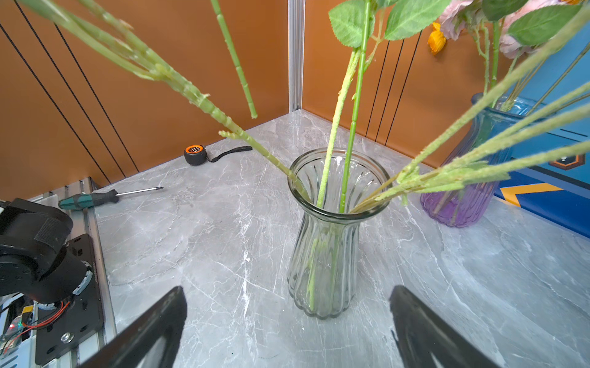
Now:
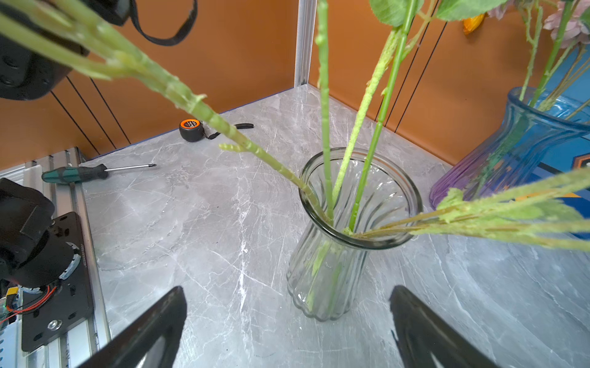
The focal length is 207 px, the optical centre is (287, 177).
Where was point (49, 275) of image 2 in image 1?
[63, 291]
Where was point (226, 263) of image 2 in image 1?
[230, 272]
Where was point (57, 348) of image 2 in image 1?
[68, 361]
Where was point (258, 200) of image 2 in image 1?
[258, 213]
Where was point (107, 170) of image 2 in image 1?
[118, 195]
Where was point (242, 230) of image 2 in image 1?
[244, 241]
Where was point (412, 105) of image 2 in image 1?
[397, 120]
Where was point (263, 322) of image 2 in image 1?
[266, 325]
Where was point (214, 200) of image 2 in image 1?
[217, 216]
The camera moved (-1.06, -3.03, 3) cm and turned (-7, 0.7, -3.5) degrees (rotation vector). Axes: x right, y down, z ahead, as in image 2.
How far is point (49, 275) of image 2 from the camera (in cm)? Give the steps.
Same point in image 1: (63, 291)
Lens distortion: small, but non-square pixels can throw off triangulation
Estimated depth ≈ 28.6 cm
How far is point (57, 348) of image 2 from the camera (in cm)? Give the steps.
Same point in image 1: (68, 361)
Lens distortion: small, but non-square pixels can throw off triangulation
Estimated depth ≈ 26.3 cm
